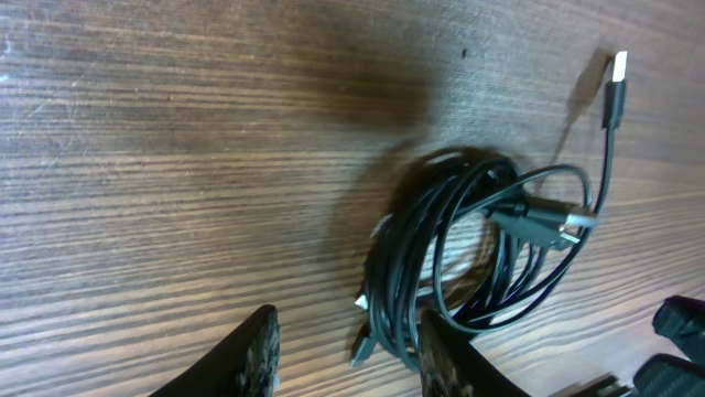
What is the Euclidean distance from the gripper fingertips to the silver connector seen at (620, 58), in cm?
18.1 cm

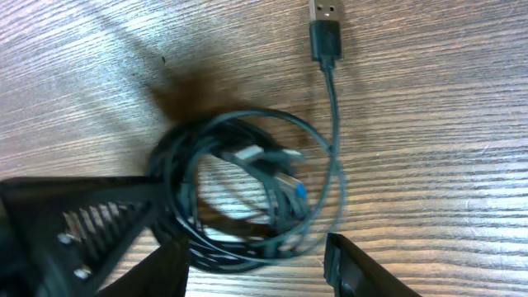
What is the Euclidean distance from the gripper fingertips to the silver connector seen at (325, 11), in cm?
11.1 cm

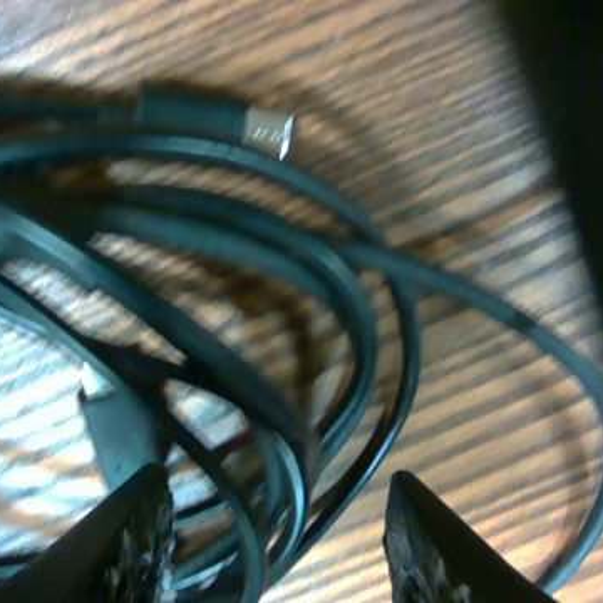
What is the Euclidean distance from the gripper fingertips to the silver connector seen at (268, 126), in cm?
6.2 cm

